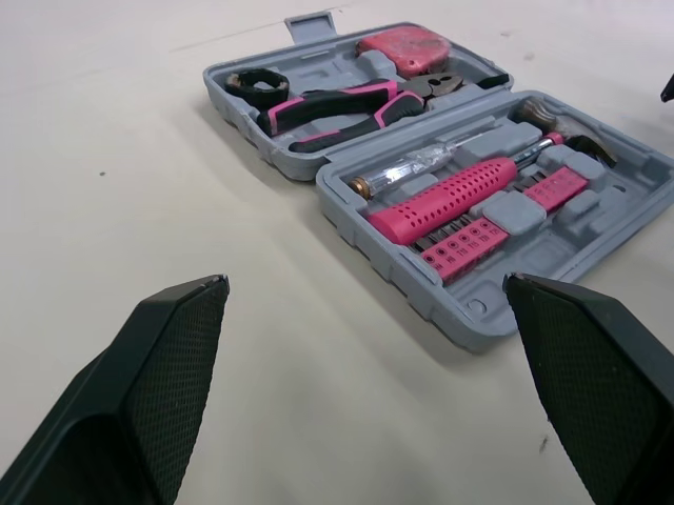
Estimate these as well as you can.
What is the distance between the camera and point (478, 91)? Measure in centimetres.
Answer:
Point (478, 91) sits about 28.6 cm away.
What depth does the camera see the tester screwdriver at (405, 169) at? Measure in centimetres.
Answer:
The tester screwdriver at (405, 169) sits about 22.4 cm away.
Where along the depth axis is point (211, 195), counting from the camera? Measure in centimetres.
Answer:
Roughly 21.4 cm.
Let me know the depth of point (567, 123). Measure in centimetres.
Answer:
It's about 26.6 cm away.
